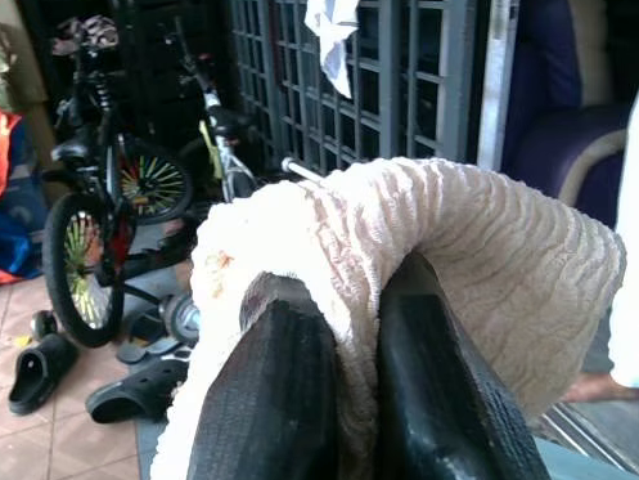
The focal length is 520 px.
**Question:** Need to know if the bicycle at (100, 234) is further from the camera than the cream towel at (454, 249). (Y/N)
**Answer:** Y

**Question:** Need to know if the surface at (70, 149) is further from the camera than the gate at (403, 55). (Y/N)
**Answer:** Y

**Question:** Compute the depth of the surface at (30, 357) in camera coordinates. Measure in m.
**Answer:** 1.307 meters

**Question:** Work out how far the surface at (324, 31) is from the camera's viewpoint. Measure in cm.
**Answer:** 124.4 centimeters

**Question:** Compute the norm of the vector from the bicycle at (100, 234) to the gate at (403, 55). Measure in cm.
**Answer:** 94.4 centimeters

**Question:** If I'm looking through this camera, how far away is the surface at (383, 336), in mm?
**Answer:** 65 millimeters

